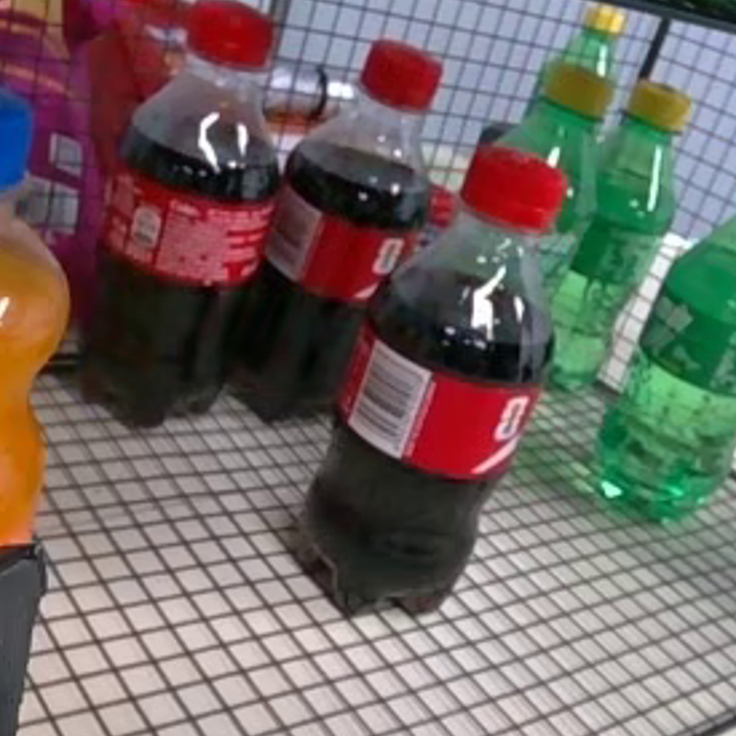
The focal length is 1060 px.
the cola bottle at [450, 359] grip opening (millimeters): 57
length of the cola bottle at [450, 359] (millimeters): 149
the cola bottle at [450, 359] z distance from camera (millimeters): 307
